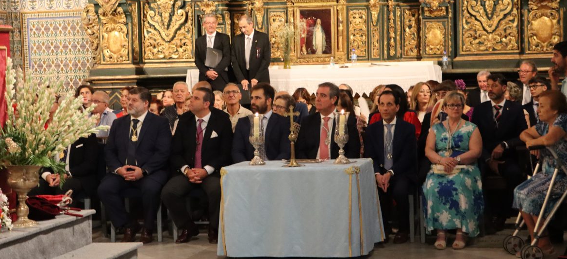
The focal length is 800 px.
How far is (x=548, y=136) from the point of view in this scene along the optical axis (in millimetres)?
6058

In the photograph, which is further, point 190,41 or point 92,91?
point 190,41

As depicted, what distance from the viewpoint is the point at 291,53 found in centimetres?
1186

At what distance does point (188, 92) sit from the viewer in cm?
886

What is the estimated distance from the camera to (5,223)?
4.41 metres

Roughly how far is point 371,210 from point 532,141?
1.36 meters

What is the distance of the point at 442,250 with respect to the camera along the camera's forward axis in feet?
21.7

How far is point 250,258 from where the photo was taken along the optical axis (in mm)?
6373

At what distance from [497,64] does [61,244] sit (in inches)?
309

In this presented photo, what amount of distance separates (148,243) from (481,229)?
2937mm

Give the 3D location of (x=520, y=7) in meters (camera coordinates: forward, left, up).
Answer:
(11.25, -3.32, 1.70)

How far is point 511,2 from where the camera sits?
11.3 meters

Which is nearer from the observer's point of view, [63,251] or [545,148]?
[63,251]

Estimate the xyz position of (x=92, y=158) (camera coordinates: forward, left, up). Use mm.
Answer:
(7683, 1828, -279)

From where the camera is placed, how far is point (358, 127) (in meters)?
7.82

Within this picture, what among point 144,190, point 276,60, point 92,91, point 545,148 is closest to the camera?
point 545,148

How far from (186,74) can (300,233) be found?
6304 millimetres

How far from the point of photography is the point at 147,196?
7.28m

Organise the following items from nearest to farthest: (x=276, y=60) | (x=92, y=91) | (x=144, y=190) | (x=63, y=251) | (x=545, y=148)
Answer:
(x=63, y=251) → (x=545, y=148) → (x=144, y=190) → (x=92, y=91) → (x=276, y=60)

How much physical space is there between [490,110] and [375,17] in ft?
15.5

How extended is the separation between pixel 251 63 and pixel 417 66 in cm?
233

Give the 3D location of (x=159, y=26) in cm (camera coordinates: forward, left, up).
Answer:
(1229, 189, 157)
